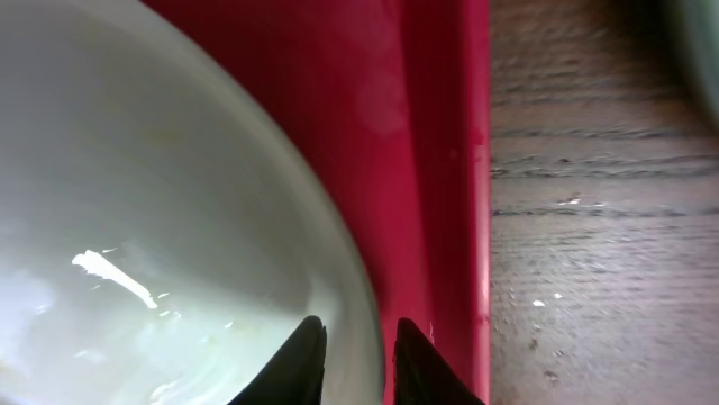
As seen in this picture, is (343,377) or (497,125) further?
(343,377)

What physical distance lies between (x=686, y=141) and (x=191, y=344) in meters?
0.145

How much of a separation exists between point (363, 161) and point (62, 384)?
0.126 metres

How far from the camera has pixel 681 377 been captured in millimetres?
112

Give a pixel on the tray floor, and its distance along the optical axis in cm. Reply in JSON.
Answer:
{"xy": [415, 135], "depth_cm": 8.9}

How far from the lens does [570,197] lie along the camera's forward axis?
0.092 metres

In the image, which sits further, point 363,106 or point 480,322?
point 480,322

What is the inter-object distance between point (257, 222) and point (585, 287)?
0.306 feet

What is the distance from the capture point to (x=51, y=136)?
0.092m

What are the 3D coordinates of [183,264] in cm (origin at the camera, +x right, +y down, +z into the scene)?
(-4.9, 1.8, 10.4)

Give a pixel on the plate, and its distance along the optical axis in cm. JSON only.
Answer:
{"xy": [147, 201], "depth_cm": 9.7}

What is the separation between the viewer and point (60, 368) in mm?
119

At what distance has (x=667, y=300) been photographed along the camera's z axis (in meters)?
0.102

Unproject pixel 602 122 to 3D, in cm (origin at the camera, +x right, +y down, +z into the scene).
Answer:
(5.8, -1.8, 8.5)

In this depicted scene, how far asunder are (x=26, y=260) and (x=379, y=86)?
11.2 centimetres

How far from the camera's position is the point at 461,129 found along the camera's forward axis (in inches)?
3.43

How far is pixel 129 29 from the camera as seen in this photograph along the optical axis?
0.083 metres

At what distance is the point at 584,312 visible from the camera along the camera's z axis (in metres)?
0.105

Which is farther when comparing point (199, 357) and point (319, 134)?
point (199, 357)
